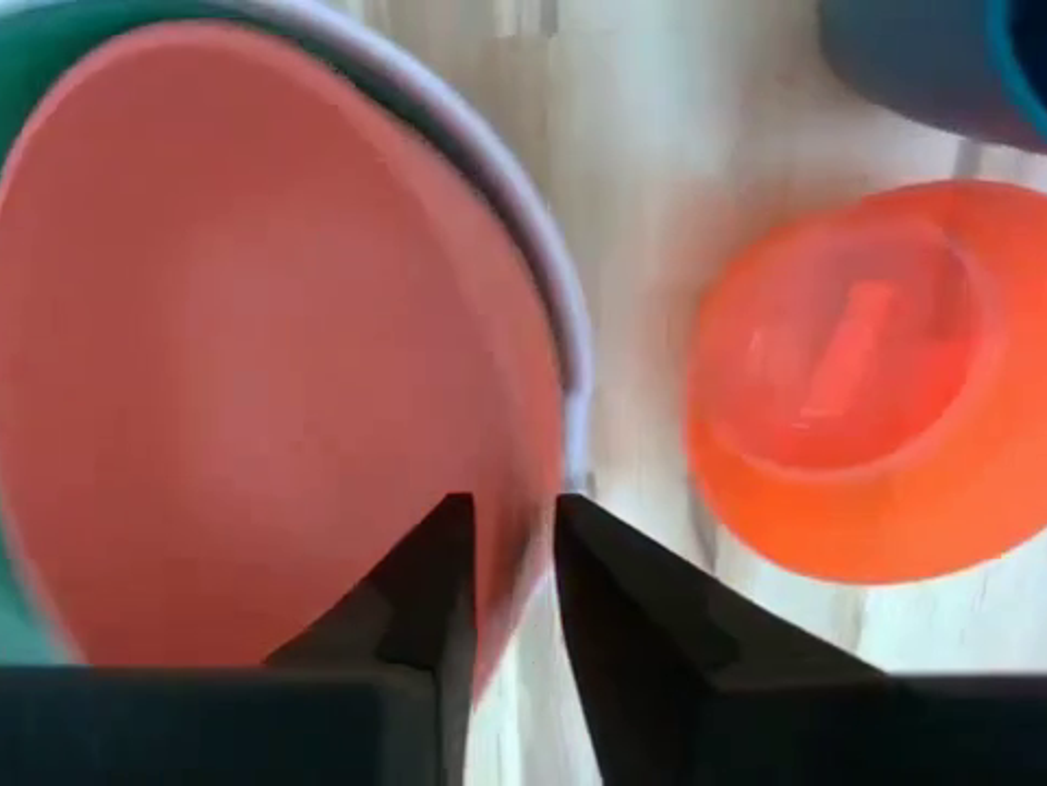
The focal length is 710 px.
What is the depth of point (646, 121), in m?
0.211
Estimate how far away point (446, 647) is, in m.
0.063
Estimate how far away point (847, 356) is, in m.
0.232
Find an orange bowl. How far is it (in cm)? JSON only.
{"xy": [901, 380], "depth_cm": 23.3}
